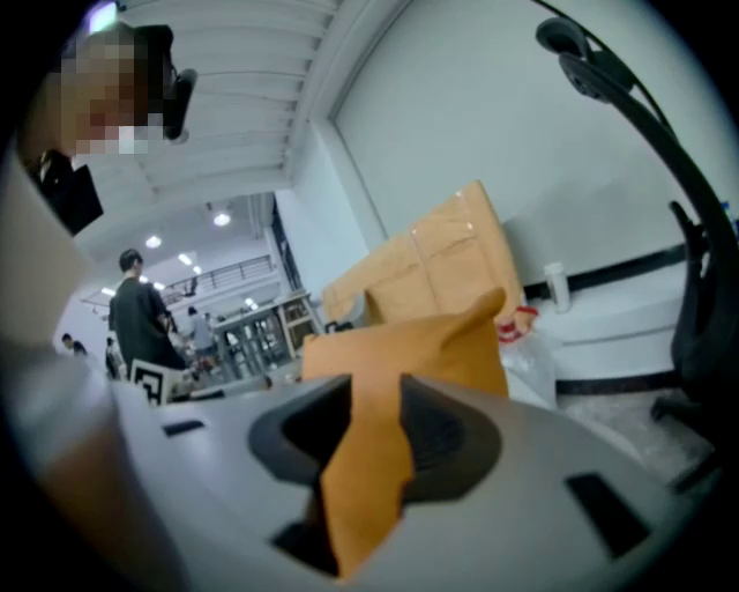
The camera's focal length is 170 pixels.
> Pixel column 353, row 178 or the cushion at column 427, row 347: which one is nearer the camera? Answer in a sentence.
The cushion at column 427, row 347 is the nearer one.
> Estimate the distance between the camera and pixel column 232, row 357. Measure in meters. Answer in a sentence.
I'd estimate 1.89 m.
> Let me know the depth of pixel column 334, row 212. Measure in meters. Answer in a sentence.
It's roughly 1.47 m from the lens.
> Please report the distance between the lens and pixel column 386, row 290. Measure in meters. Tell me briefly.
About 1.16 m.
